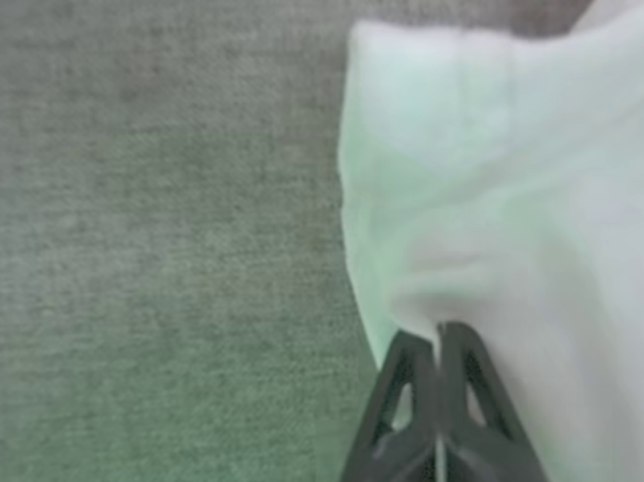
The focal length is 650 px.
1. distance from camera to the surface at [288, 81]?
4.3 inches
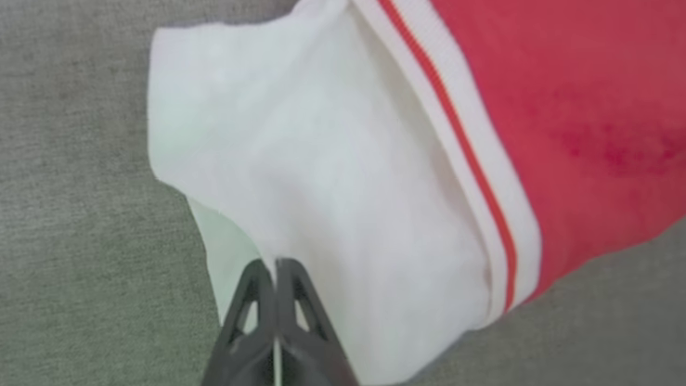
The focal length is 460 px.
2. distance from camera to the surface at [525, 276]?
5.1 inches
